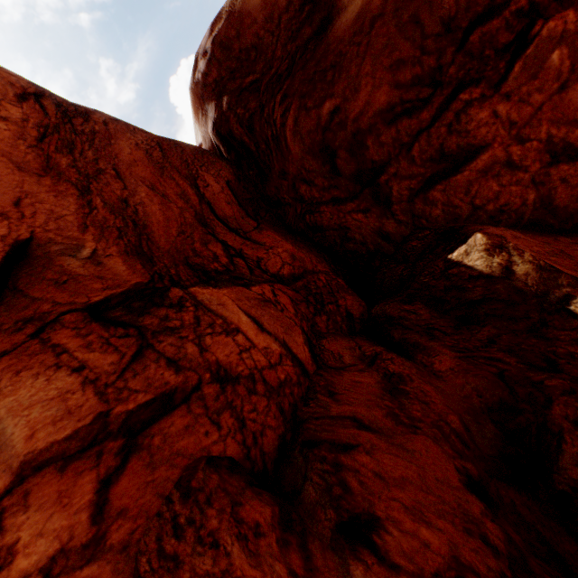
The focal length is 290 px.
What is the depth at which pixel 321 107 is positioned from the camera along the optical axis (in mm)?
8609

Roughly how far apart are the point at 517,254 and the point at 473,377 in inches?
112

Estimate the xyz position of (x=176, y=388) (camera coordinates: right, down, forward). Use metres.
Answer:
(-1.61, 1.43, 4.14)

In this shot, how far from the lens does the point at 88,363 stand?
405 cm

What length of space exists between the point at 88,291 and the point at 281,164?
7710mm

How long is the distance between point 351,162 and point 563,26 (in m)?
4.75

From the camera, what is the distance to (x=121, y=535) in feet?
9.78

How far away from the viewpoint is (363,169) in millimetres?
8617

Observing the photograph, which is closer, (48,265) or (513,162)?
(48,265)

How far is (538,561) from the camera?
3.17m

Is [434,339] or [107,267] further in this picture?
[434,339]

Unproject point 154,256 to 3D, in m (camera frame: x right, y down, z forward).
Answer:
(-2.91, -0.72, 6.27)

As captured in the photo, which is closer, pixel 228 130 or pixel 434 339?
pixel 434 339

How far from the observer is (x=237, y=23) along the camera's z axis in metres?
9.83

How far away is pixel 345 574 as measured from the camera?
8.69 feet

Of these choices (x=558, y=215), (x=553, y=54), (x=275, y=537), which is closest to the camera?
(x=275, y=537)

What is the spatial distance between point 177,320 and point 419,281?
618cm

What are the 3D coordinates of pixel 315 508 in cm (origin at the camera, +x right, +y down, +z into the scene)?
(29, 240, 315)

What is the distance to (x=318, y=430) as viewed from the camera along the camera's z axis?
4.22 m

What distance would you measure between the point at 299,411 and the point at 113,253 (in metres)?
4.79

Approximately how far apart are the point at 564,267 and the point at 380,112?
5.66m

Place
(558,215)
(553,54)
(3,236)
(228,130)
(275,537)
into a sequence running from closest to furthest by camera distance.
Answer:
(275,537)
(3,236)
(553,54)
(558,215)
(228,130)

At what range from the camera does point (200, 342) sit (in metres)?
4.86
